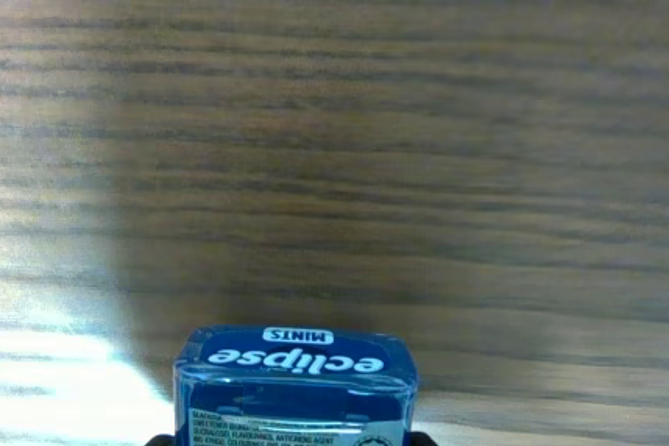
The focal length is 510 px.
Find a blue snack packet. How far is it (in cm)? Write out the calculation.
Location: (297, 396)
Edges: (176, 443), (406, 443)
Span in pixels = 406 - 176 = 230 px
Physical span ≈ 3.7 cm
Depth = focal length · physical span / span in pixels = 510 · 3.7 / 230 = 8.2 cm
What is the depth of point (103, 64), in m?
0.09
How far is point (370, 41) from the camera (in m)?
0.09
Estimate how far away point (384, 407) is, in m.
0.08
